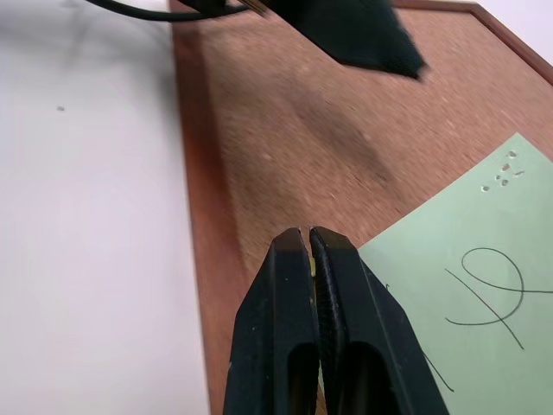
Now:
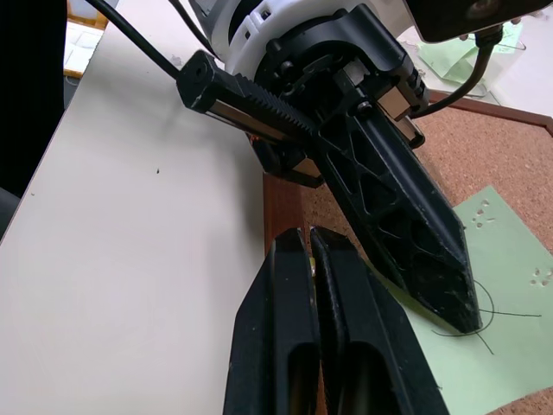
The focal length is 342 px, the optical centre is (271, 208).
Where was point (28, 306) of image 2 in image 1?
out of view
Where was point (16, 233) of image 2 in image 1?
out of view
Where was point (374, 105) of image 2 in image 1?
moved
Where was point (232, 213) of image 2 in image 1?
[154, 128]
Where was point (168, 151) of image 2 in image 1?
[80, 84]
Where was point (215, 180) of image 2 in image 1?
[133, 102]
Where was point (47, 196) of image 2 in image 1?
out of view
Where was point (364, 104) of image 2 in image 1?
moved
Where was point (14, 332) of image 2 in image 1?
out of view
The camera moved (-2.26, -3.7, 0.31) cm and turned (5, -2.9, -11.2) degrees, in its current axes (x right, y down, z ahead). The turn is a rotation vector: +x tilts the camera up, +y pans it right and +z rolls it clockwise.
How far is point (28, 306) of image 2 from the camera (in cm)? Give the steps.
Same point in image 1: out of view, so can't triangulate
Depth by eye ~ 12.6 cm
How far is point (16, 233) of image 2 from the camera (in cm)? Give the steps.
Same point in image 1: out of view, so can't triangulate
Depth by eye ~ 14.2 cm
